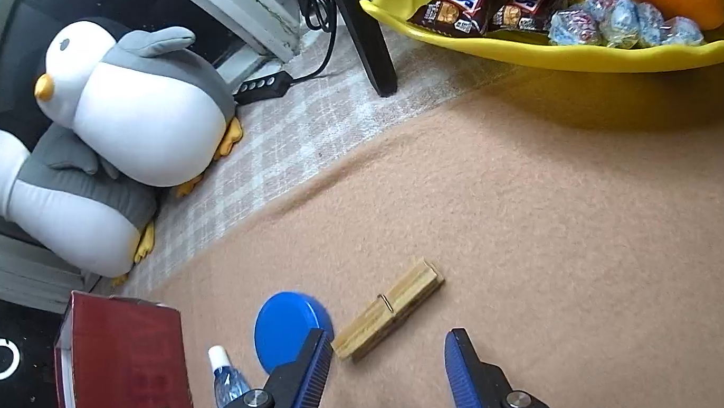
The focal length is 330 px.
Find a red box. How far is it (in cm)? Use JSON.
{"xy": [132, 361], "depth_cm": 17.9}
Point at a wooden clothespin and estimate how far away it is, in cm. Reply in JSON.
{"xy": [390, 316], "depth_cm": 13.9}
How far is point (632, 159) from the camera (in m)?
0.113
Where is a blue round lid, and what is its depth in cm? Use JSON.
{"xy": [287, 330], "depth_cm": 16.3}
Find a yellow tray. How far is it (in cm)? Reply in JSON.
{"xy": [570, 55], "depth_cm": 8.7}
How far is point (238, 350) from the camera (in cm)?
19.6
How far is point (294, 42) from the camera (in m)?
0.248
